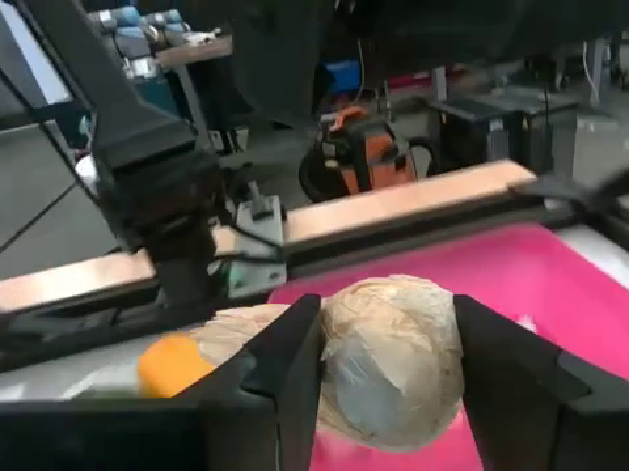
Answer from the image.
The depth at the spot at pixel column 585, row 395 is 0.058 m.
The pale garlic bulb seen at column 391, row 356 is at a depth of 0.091 m.
Between the spot at pixel column 286, row 224 and the spot at pixel column 72, row 334, the one that lies farther from the camera is the spot at pixel column 286, row 224.
